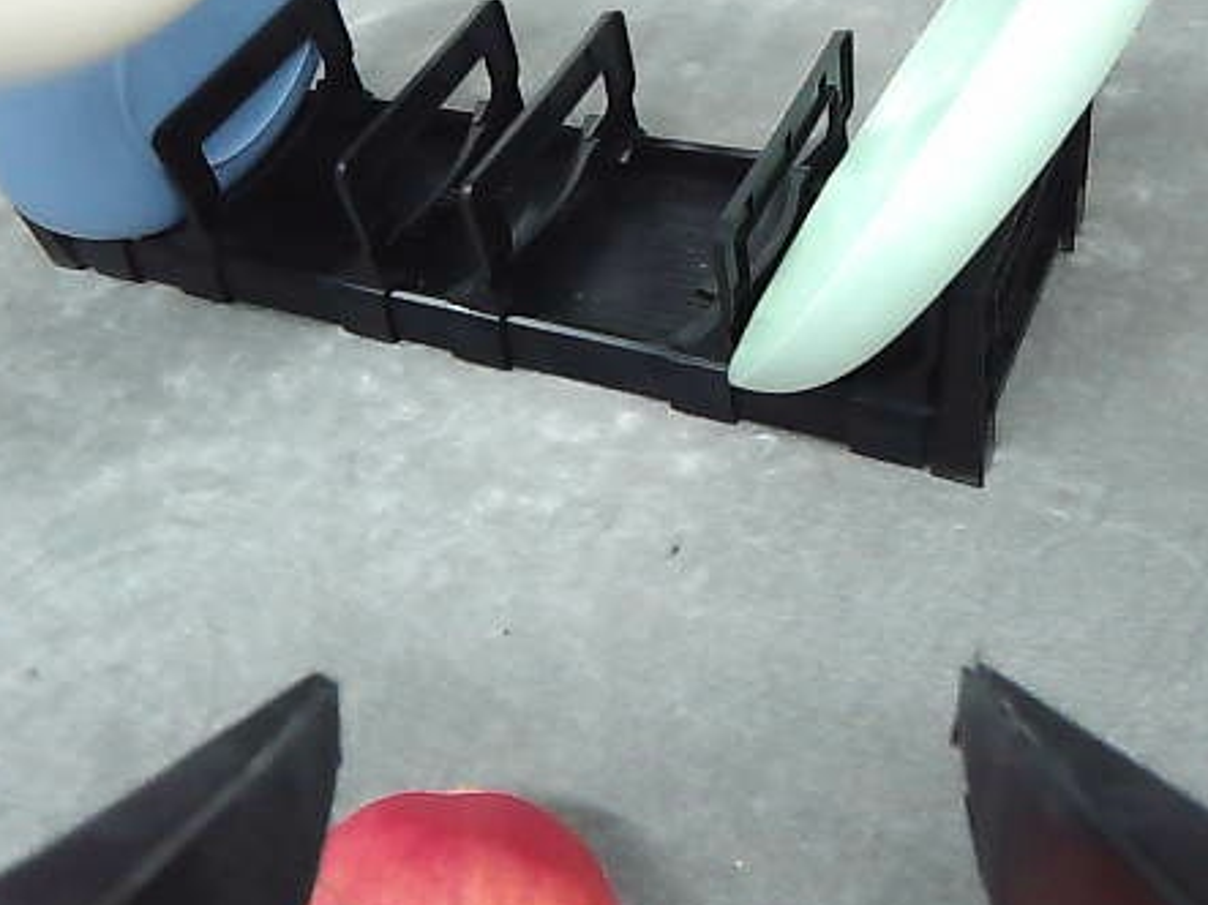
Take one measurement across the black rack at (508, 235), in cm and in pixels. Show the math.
Real size ≈ 12.5 cm
Edge pixels: (521, 366), (605, 13)
Size in the image = √((605 - 521)² + (366 - 13)²) = 363 px
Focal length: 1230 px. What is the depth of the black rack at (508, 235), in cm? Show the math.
Distance from the camera = focal length · real size / size in the image = 1230 · 12.5 / 363 = 42.4 cm
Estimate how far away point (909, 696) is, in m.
0.33
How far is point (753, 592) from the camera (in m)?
0.35
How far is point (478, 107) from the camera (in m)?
0.49
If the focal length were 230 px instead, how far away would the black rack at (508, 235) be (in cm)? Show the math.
Distance from the camera = focal length · real size / size in the image = 230 · 12.5 / 363 = 7.9 cm
